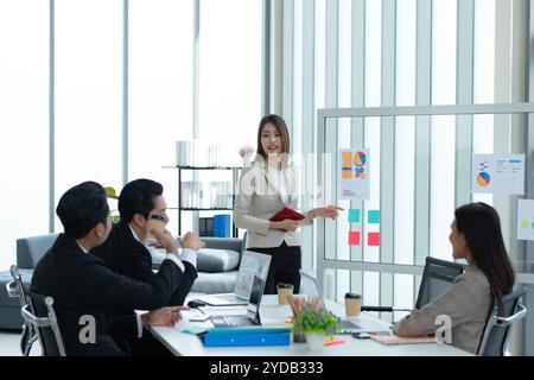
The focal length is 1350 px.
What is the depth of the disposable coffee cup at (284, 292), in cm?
653.3
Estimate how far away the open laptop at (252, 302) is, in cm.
573.8
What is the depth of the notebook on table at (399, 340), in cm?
506.1
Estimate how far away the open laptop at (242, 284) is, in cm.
648.0
